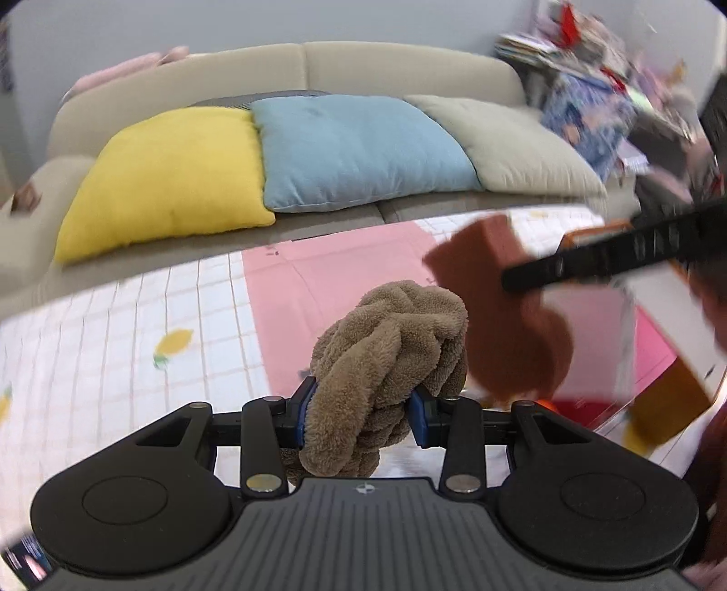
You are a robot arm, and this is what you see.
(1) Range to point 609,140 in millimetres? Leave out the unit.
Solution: 733
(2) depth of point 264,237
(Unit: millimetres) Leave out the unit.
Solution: 531
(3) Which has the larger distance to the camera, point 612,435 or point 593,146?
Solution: point 593,146
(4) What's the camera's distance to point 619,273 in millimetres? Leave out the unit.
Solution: 105
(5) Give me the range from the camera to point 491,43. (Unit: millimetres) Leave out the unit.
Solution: 1202
